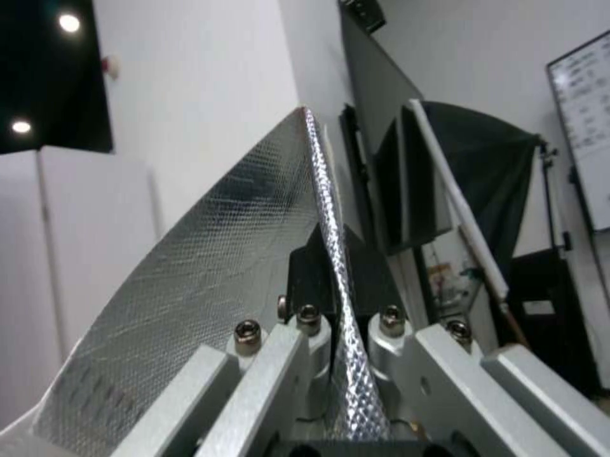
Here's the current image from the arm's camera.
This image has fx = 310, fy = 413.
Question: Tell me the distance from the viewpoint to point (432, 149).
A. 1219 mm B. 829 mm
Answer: A

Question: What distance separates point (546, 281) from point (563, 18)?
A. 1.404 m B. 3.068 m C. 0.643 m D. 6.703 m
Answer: A

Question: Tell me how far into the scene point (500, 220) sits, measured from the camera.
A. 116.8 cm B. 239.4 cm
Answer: A

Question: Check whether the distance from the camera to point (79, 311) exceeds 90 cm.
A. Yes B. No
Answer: A

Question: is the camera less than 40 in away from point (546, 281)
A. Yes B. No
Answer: B

